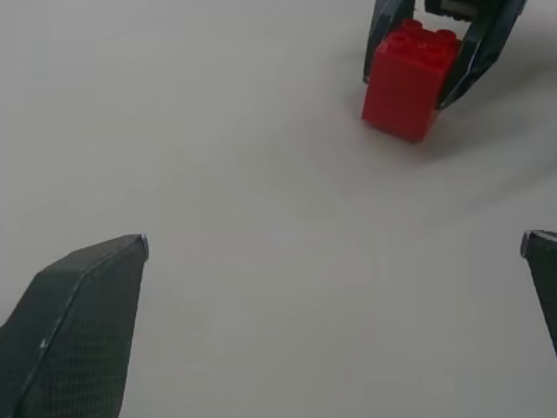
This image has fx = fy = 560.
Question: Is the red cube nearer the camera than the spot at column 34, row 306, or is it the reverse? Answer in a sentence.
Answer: The spot at column 34, row 306 is closer to the camera.

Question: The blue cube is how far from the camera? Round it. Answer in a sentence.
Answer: This photo doesn't show any blue cube.

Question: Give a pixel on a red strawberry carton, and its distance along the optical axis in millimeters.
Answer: I don't see the red strawberry carton anywhere in the frame.

